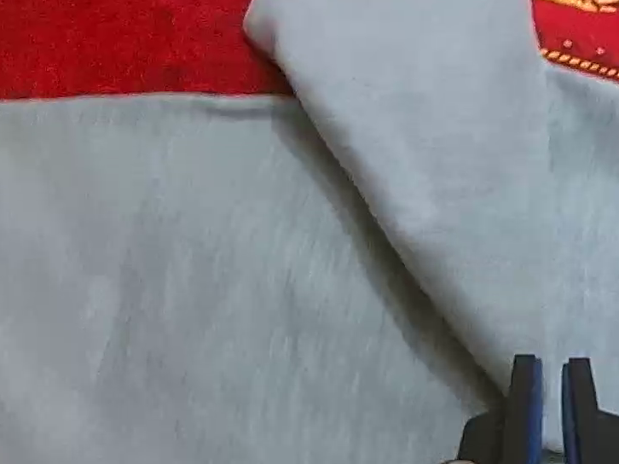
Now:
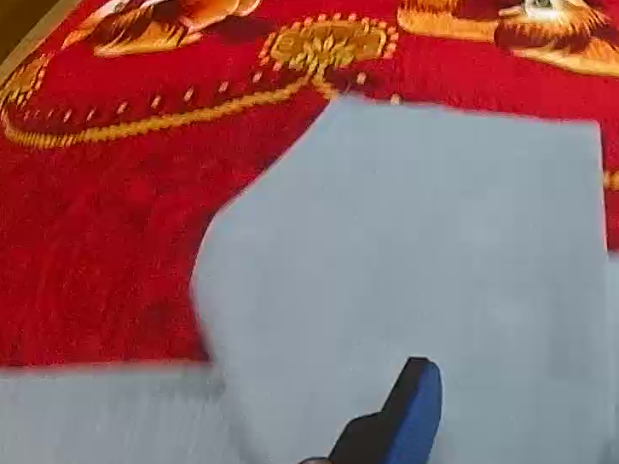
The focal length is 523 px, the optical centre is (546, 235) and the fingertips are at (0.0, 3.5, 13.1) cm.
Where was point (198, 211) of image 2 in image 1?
[218, 17]
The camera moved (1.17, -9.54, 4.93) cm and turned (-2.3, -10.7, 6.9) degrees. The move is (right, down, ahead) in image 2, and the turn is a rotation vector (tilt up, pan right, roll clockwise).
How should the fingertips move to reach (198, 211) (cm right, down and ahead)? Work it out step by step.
In image 1: (218, 17)
Lens distortion: too large to triangulate
Depth by eye ≈ 19.6 cm
Right of the camera ≈ -15.6 cm
Down from the camera ≈ -1.1 cm
From the fingertips = (right, down, depth) − fingertips = (-15.6, -1.1, 19.6) − (0.0, 3.5, 13.1) = (-15.6, -4.6, 6.5) cm
Between the fingers? no
